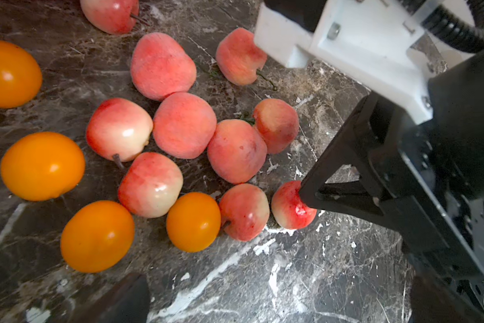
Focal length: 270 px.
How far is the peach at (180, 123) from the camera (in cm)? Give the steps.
Physical size ≈ 3.7 cm
Endpoints: (156, 111), (210, 139)
Size in pixels = √((210 - 156)² + (139 - 111)²) = 61 px
Depth = focal length · physical size / size in pixels = 270 · 3.7 / 61 = 16.4 cm
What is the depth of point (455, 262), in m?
0.106
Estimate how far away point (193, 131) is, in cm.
17.1
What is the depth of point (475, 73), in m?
0.111
